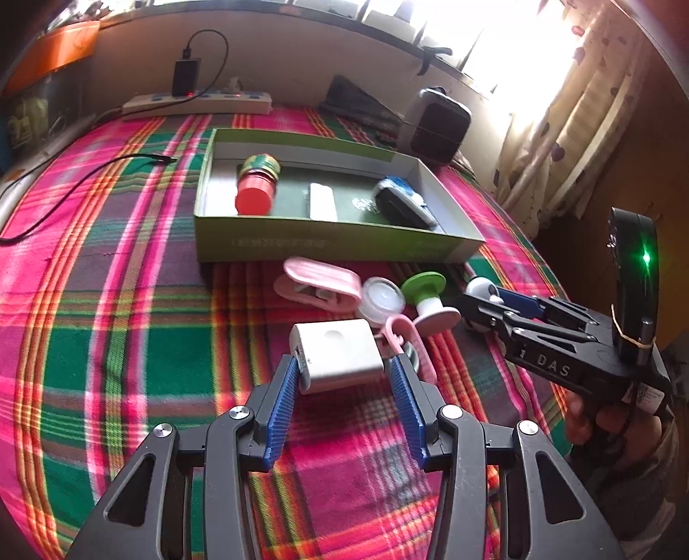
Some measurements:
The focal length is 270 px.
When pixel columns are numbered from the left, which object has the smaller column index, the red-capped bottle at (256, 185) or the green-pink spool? the red-capped bottle
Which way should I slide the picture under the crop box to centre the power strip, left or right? right
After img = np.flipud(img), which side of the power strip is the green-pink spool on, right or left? right
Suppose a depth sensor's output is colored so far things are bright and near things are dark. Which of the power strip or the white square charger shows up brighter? the power strip
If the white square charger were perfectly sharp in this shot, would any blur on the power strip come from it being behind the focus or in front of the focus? behind the focus
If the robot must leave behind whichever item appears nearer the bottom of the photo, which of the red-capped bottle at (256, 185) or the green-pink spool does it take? the red-capped bottle
